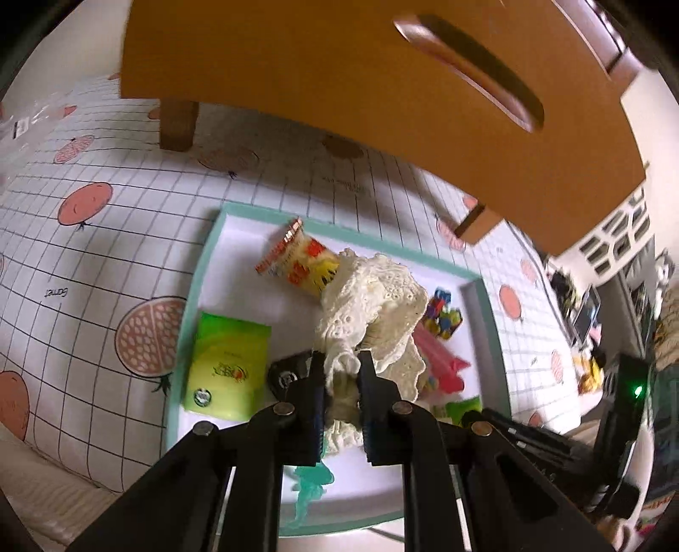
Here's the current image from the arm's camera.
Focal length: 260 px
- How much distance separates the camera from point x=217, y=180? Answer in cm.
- 23.6cm
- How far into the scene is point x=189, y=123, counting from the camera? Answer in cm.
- 20.8cm
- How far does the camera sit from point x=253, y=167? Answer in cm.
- 26.6cm
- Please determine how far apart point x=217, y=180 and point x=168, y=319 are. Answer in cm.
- 15.7cm
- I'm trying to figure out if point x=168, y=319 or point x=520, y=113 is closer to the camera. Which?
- Point x=520, y=113
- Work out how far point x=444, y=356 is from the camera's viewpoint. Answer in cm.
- 21.2cm
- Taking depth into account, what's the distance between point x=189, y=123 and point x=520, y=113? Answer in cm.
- 30.4cm
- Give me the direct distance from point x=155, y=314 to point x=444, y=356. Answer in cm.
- 23.8cm
